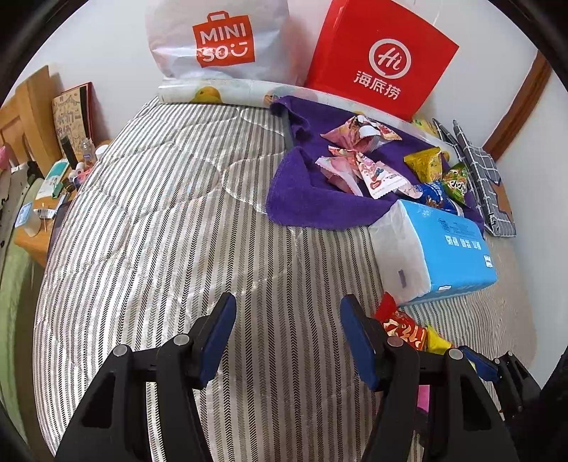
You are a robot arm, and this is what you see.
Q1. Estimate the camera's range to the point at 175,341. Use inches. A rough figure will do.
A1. 3 inches.

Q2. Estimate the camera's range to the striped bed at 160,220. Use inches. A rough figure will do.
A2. 7 inches.

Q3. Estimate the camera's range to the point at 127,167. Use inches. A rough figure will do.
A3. 7 inches.

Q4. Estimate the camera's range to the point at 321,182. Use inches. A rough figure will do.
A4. 8 inches.

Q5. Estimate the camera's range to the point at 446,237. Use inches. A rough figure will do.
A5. 6 inches.

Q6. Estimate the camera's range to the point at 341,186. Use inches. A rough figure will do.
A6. 8 inches.

